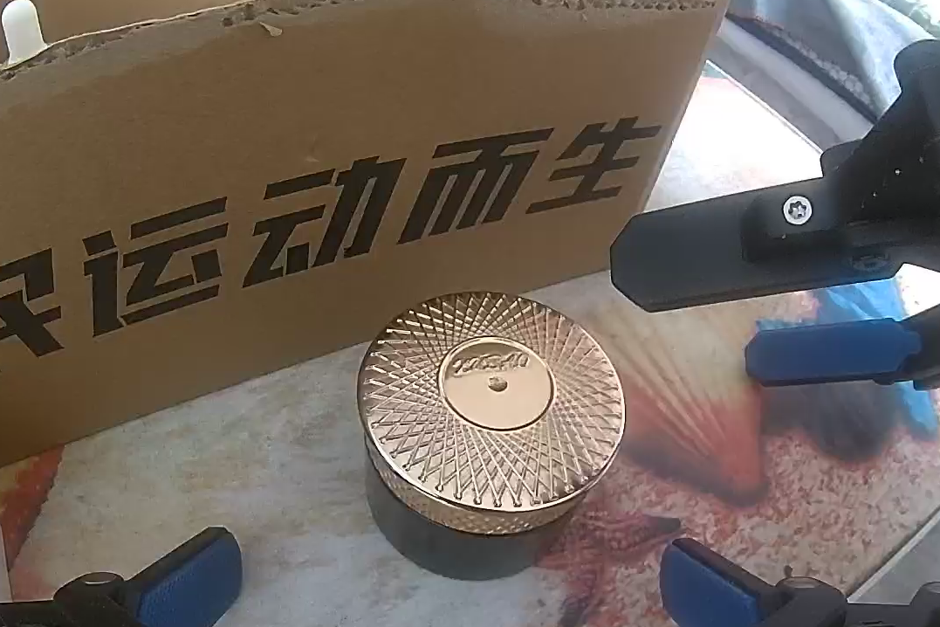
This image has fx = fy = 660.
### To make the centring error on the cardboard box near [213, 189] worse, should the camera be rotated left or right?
right

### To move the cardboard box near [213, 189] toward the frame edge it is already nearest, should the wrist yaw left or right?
right

